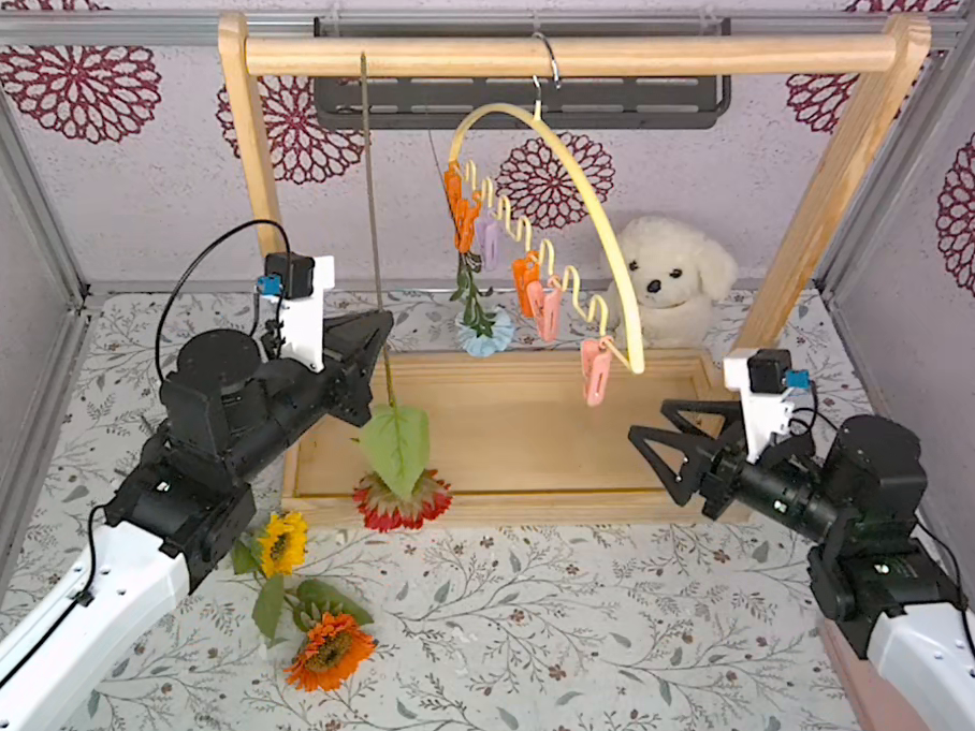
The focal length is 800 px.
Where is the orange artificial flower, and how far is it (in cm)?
(336, 645), 84.2 cm
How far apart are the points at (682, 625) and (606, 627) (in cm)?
8.6
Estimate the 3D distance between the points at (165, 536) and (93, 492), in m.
0.552
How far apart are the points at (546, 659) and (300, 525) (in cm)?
31.7
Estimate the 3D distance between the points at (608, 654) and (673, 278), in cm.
46.2
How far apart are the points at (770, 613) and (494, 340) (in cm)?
44.8
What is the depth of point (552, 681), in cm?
86.3
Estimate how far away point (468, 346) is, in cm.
101.1
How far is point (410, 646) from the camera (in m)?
0.889
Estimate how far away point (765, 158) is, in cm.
111.7
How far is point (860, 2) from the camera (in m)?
0.946
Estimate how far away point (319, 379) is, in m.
0.636
